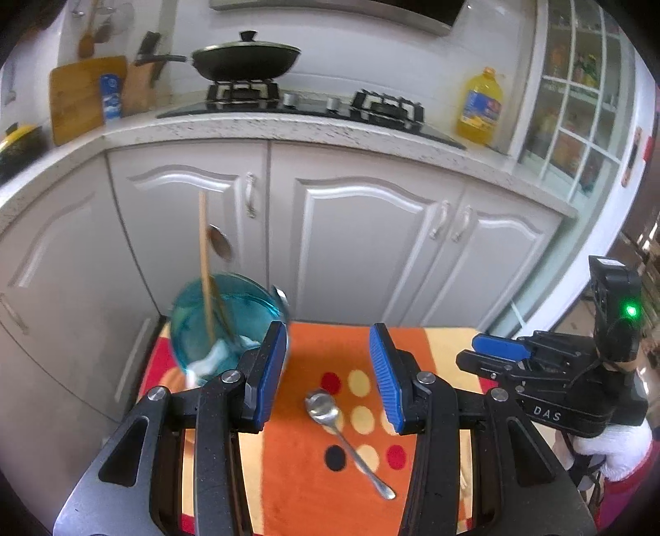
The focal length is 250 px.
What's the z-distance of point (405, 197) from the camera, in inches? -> 21.1
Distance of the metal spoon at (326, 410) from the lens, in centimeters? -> 28.5
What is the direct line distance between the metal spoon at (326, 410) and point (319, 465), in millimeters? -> 74
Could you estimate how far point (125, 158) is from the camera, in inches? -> 16.9
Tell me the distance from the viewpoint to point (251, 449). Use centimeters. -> 24.0
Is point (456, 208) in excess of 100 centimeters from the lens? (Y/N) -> N.
